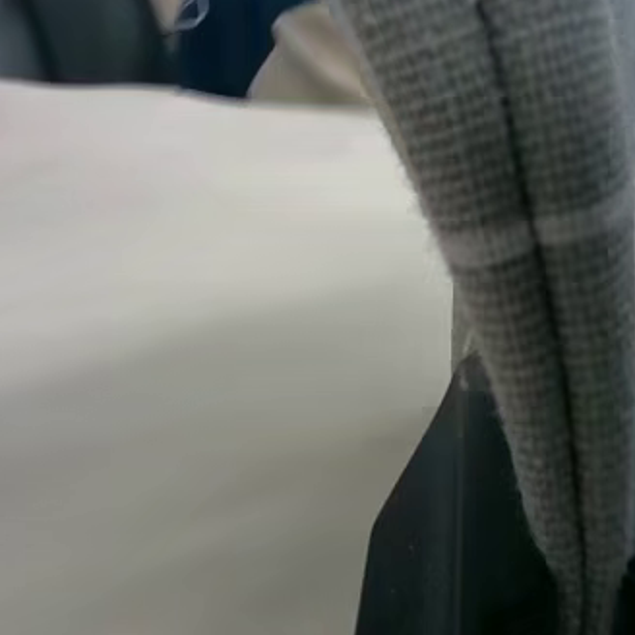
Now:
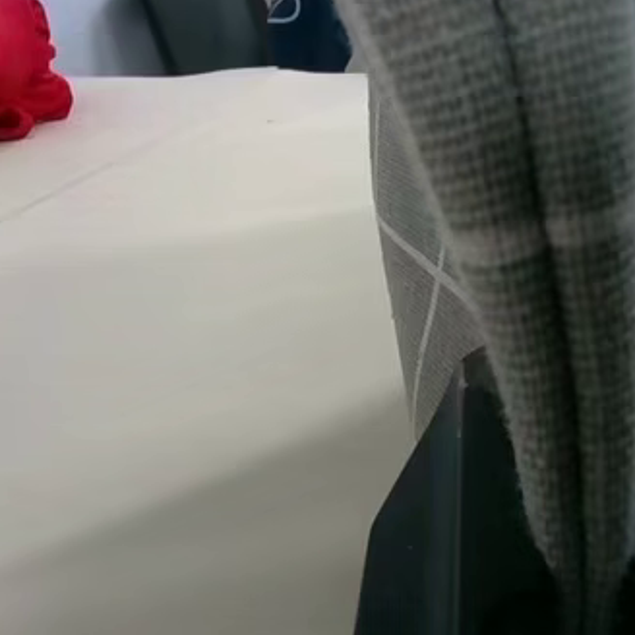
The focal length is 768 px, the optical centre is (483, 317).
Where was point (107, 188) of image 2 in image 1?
out of view
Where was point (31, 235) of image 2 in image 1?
out of view
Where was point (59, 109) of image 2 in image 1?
out of view
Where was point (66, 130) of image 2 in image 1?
out of view
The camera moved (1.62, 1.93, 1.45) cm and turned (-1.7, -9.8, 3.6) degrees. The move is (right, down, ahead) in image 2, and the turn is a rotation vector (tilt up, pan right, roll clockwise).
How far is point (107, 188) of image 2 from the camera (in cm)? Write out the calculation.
Match in image 1: out of view, so can't triangulate
Depth by eye ≈ 43.1 cm
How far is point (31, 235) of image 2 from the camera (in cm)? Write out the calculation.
Match in image 1: out of view, so can't triangulate
Depth by eye ≈ 35.2 cm
